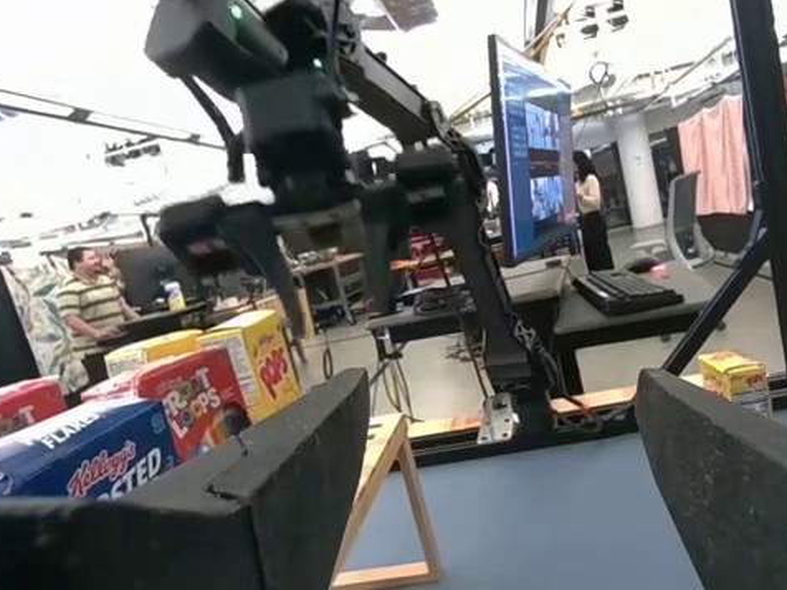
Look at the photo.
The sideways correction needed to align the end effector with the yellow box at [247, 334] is seventeen centimetres left.
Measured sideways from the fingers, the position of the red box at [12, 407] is twenty-six centimetres left.
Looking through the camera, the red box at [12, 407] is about thirty centimetres away.
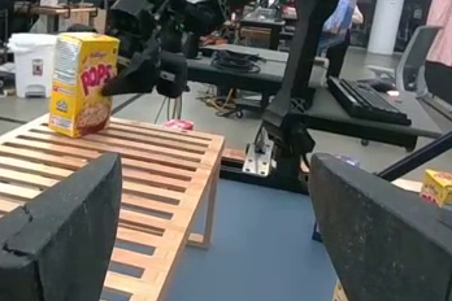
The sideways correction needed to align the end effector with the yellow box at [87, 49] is twelve centimetres left.
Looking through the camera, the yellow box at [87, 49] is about fifty centimetres away.
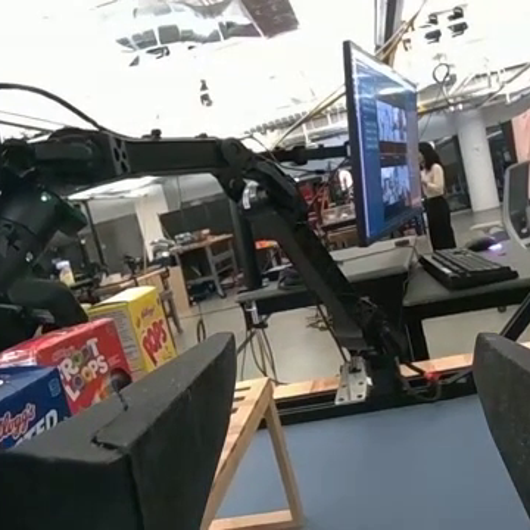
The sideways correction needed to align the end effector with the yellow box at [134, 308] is seventeen centimetres left.
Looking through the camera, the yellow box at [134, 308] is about forty-two centimetres away.
